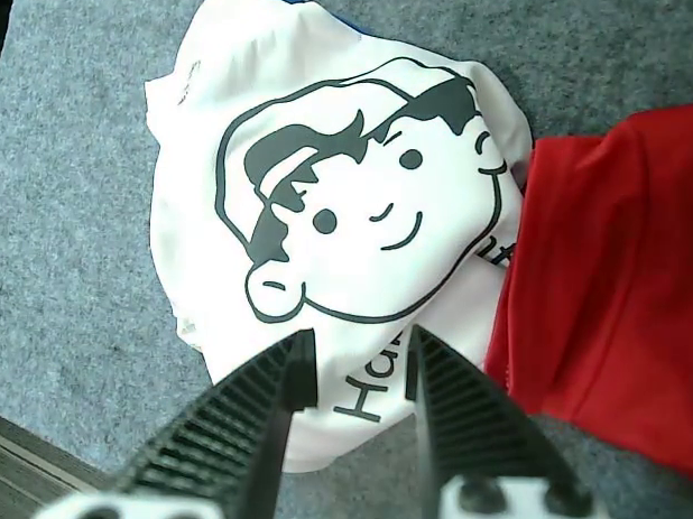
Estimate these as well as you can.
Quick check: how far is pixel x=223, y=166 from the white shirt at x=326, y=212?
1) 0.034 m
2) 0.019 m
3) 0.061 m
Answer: 3)
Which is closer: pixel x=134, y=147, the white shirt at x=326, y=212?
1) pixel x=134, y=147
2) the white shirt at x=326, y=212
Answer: 2)
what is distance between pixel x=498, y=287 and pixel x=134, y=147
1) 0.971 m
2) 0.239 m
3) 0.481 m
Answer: 2)
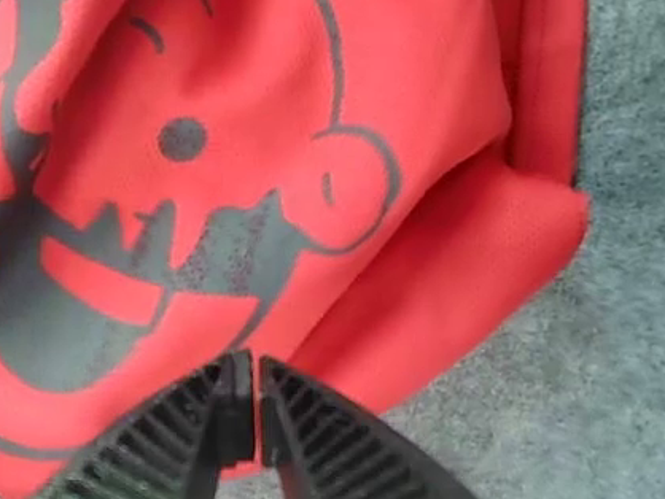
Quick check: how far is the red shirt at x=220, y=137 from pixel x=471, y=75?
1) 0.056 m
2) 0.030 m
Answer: 1)
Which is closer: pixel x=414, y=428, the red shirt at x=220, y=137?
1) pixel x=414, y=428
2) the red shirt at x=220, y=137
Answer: 2)
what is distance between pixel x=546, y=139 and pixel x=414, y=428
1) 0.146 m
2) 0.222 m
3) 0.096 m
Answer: 3)
